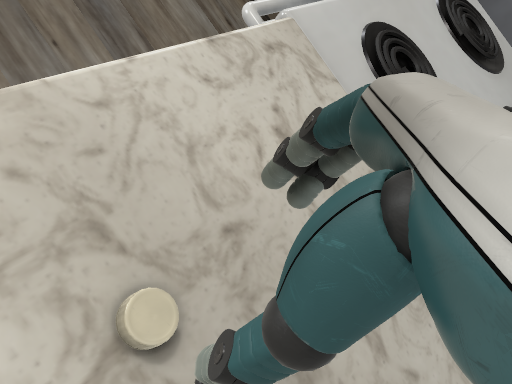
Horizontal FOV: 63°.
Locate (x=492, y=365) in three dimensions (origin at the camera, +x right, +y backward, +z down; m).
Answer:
(0.034, -0.061, 0.025)

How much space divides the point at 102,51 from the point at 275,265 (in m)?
1.343

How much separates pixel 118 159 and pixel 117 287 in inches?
3.95

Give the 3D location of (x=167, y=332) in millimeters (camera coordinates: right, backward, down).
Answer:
(-59, -277, 93)

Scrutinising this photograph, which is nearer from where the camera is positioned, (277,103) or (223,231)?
(223,231)

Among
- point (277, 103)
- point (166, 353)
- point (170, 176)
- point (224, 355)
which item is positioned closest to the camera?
point (224, 355)

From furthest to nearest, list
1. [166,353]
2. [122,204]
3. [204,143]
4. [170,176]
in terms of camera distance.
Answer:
[204,143] → [170,176] → [122,204] → [166,353]

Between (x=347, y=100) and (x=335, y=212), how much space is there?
6.8 cm

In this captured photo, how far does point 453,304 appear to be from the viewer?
67 mm

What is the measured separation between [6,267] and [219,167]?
0.605 ft

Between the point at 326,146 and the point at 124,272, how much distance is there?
18.9 centimetres

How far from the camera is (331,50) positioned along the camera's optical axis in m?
0.585

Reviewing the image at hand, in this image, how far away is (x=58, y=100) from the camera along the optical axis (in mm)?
320

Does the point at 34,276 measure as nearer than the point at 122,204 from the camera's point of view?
Yes

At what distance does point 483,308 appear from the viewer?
0.198 ft

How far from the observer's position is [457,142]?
3.05 inches

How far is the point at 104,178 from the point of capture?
0.315 meters

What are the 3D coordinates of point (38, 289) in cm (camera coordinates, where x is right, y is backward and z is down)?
(-13.7, -26.2, 6.1)

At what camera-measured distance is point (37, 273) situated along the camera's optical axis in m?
0.266

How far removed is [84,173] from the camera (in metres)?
0.308

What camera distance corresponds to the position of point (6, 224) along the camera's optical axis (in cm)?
26.7

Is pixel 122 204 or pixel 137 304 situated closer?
pixel 137 304

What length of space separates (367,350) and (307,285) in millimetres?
327
